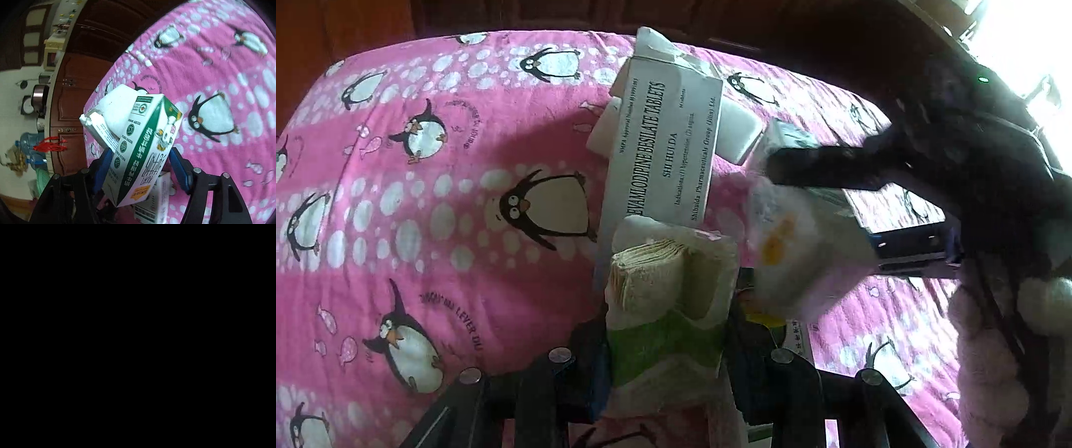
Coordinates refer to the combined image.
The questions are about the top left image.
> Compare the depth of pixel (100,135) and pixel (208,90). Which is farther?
Pixel (100,135).
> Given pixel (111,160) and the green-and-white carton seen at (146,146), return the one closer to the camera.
The green-and-white carton seen at (146,146).
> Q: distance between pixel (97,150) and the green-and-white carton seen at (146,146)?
29.6 centimeters.
